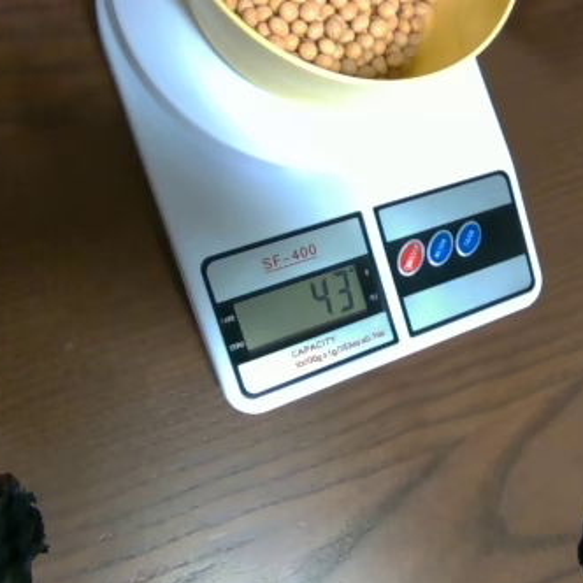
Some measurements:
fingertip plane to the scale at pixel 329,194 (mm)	151
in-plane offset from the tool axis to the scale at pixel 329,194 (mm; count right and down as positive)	(+6, -17)
